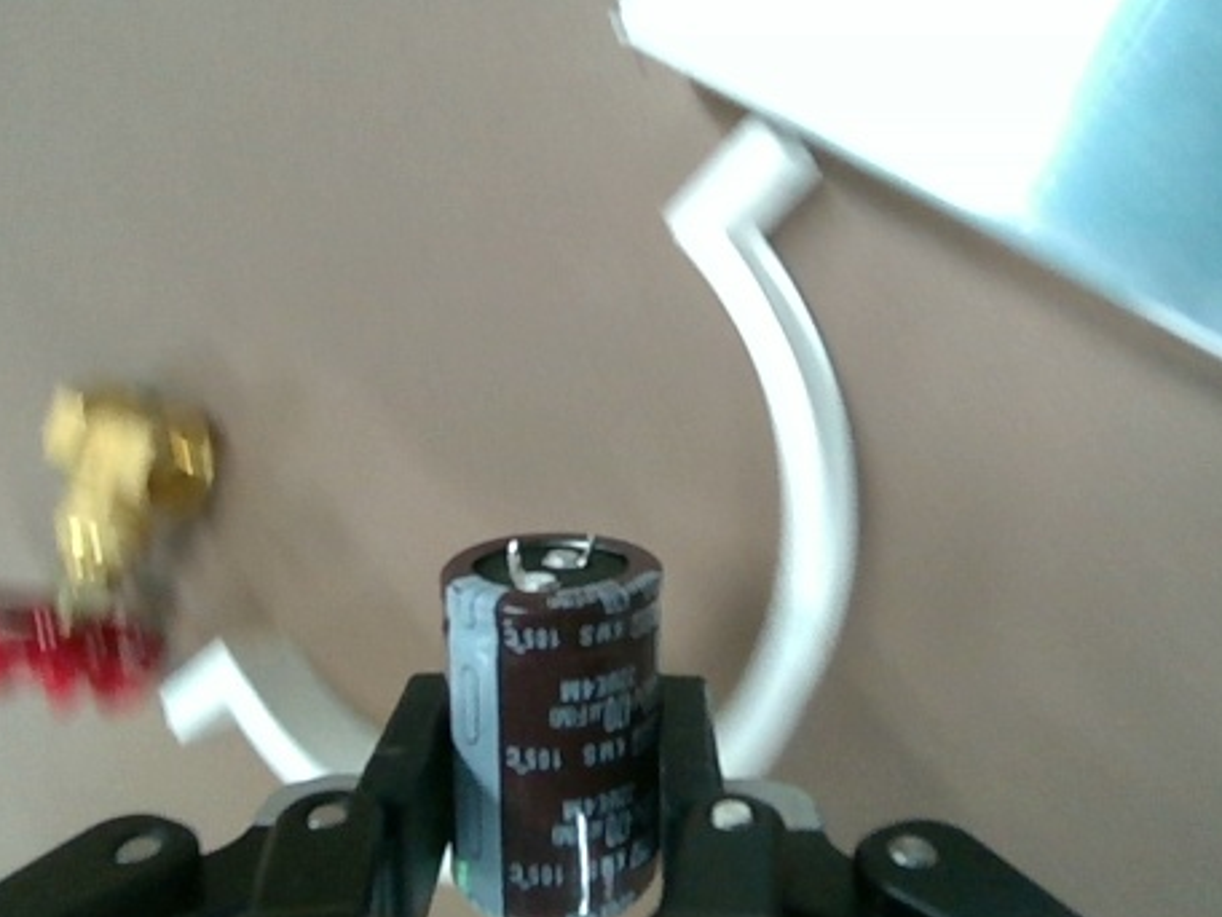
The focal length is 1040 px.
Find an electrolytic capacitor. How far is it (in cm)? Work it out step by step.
Pixel: (548, 609)
Edge pixels: (454, 731), (657, 731)
Apparent size = 657 - 454 = 203 px
True size: about 2.8 cm
Distance = focal length * true size / apparent size = 1040 * 2.8 / 203 = 14.3 cm
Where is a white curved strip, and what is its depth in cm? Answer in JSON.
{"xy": [762, 172], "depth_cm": 18.5}
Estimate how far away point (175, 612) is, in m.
0.278
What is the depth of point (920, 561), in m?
0.203
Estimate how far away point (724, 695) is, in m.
0.221
